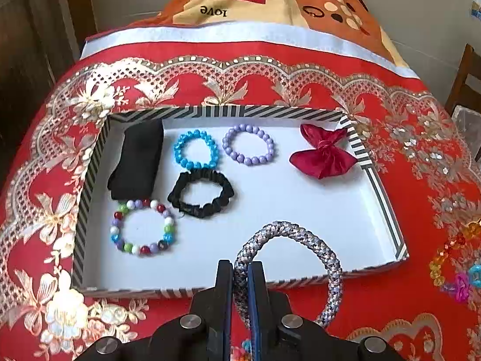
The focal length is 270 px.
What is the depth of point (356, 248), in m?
0.279
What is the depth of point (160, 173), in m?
0.304
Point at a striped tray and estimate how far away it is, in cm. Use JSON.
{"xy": [349, 210], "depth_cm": 30.3}
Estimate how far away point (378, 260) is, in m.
0.273
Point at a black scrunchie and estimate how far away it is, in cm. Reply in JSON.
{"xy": [213, 207], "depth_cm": 28.0}
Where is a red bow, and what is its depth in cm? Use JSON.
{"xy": [322, 161], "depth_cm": 30.6}
